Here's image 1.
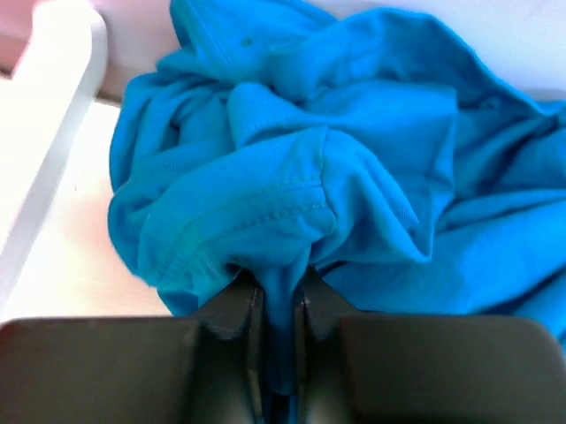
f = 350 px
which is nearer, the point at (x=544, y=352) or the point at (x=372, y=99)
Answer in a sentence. The closer one is the point at (x=544, y=352).
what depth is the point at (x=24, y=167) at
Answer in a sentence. It's about 0.158 metres away.
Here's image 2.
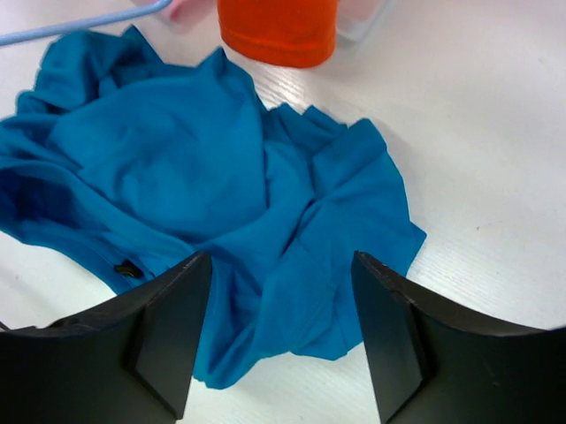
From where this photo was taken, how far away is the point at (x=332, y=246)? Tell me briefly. 0.209 metres or so.
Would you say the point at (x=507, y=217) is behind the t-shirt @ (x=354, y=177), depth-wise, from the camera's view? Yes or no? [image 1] yes
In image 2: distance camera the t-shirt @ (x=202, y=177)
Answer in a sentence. I'd estimate 0.243 metres.
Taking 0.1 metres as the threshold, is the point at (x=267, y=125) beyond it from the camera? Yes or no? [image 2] yes
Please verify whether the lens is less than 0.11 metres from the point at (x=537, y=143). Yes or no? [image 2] no
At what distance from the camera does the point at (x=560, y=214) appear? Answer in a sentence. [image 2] It's about 0.261 metres away.
